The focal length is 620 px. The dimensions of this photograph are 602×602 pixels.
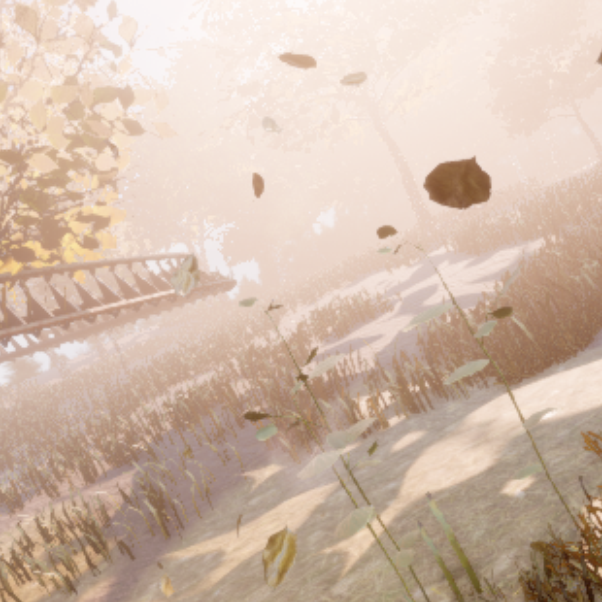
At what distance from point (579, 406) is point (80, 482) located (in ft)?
60.2

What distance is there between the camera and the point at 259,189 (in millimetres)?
6252

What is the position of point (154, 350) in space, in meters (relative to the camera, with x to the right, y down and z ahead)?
(-14.13, 4.86, 59.90)

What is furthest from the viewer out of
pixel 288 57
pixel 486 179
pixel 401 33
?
pixel 401 33

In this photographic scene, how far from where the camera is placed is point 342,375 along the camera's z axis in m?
19.7

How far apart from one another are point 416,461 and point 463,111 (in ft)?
216

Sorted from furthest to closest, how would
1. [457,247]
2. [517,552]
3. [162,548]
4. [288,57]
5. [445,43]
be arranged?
[445,43]
[457,247]
[162,548]
[517,552]
[288,57]

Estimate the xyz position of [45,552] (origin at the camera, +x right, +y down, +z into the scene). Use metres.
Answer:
(-6.87, 6.79, 16.55)

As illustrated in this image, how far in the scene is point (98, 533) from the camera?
14633 mm

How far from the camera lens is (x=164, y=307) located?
107ft

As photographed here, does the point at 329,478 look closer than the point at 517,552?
No

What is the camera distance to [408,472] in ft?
32.9

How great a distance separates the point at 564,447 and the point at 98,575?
1067 cm

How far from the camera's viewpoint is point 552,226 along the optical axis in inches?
1013

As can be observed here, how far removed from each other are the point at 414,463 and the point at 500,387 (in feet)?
10.0

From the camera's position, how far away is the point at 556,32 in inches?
1648

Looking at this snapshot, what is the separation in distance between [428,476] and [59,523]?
11.7 m

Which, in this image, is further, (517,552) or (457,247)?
(457,247)

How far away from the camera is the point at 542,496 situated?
6530 millimetres

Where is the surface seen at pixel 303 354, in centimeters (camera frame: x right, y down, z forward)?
(12, 211, 2407)

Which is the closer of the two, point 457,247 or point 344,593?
point 344,593

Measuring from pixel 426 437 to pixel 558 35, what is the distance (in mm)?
39839

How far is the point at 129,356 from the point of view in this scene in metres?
61.3
